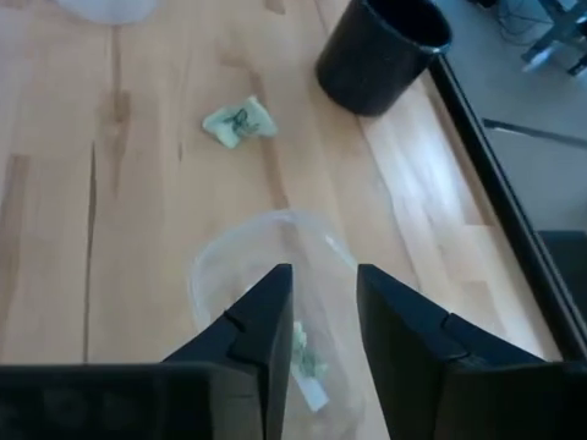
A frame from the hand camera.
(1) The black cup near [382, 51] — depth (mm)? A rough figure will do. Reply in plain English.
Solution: 325 millimetres or so.
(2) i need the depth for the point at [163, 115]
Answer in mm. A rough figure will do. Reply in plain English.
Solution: Roughly 291 millimetres from the viewpoint.
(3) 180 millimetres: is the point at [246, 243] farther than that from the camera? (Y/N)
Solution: Y
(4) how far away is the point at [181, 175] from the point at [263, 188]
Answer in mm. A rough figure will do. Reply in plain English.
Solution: About 59 millimetres.
